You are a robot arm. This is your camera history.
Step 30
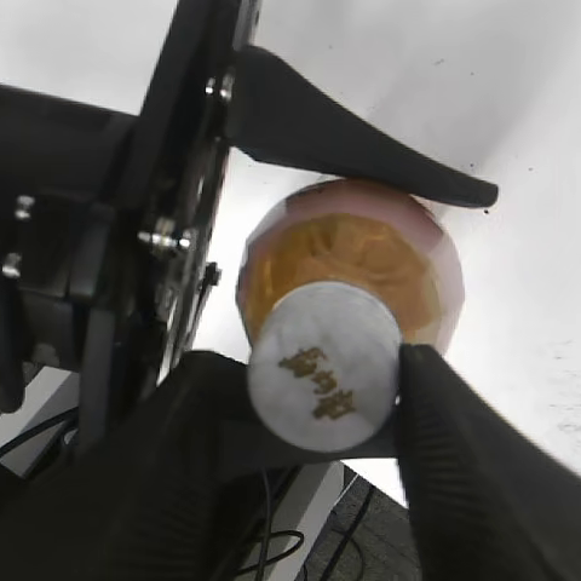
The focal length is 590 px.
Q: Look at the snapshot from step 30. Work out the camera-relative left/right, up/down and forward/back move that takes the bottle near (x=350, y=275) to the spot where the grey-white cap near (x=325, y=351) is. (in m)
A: 0.006 metres to the left; 0.013 metres down; 0.033 metres back
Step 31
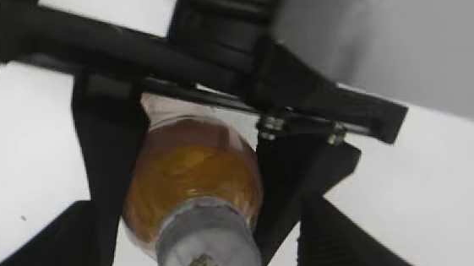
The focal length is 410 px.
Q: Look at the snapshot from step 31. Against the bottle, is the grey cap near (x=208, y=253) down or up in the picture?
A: down
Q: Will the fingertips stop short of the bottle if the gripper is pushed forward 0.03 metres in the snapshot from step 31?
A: no
